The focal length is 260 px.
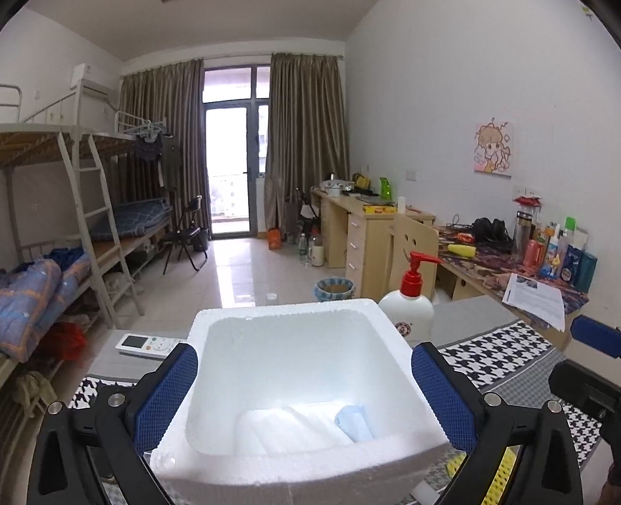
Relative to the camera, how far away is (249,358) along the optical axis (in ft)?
0.805

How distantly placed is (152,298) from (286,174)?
235.9cm

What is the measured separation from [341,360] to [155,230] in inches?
120.22

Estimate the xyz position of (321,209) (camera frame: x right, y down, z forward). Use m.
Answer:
(0.123, -0.488, 2.921)

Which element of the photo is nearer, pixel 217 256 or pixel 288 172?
pixel 217 256

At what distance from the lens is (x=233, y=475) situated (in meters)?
0.086

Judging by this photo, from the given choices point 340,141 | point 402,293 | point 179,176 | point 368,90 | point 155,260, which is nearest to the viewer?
point 402,293

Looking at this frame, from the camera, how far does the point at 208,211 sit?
137.17 inches

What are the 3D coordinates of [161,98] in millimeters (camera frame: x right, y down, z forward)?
(-2089, -2246, 2749)

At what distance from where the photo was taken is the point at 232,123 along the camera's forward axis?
330.4 centimetres

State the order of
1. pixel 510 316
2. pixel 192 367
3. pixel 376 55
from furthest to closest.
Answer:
pixel 376 55, pixel 510 316, pixel 192 367

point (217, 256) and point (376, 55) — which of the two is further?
point (217, 256)

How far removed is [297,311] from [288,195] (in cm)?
340.2

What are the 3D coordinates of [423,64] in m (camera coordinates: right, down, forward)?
(0.905, -1.515, 1.503)

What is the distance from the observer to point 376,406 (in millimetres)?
197

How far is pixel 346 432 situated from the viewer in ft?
0.740

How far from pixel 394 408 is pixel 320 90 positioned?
12.769ft

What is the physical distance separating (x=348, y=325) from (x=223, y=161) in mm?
3716

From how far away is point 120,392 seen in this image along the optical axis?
0.060 m

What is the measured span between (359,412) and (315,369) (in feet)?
0.224

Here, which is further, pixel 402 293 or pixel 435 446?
pixel 402 293

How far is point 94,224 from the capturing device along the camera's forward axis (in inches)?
94.26

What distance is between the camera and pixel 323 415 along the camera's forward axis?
0.259m
